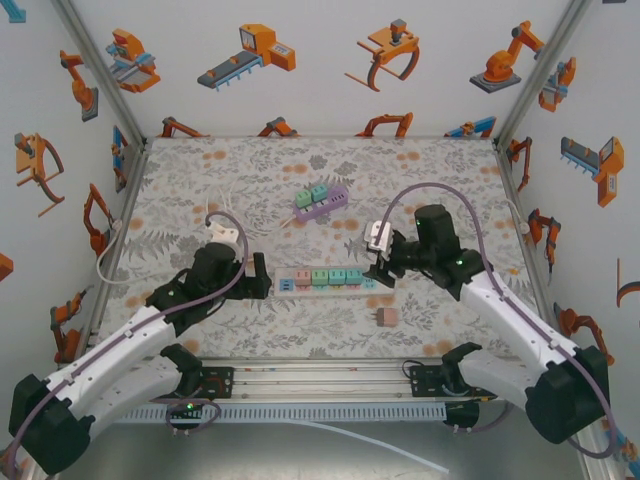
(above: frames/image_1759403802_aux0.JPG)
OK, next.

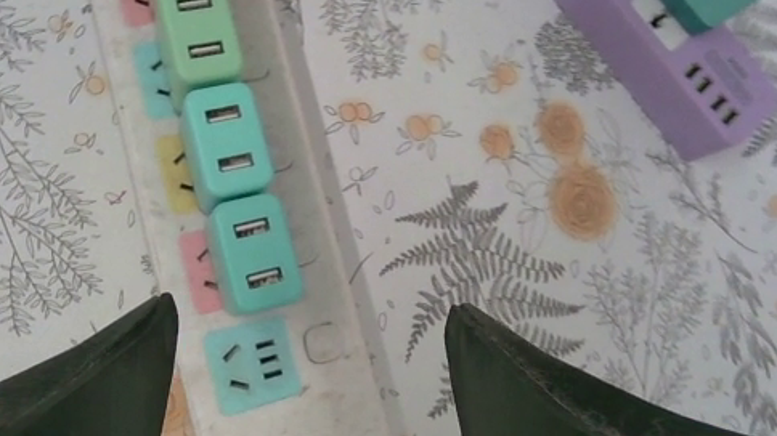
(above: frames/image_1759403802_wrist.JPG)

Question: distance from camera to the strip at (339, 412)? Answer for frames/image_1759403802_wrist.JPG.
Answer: around 26.3 cm

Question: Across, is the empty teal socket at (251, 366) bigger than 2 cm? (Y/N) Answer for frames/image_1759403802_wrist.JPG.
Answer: Y

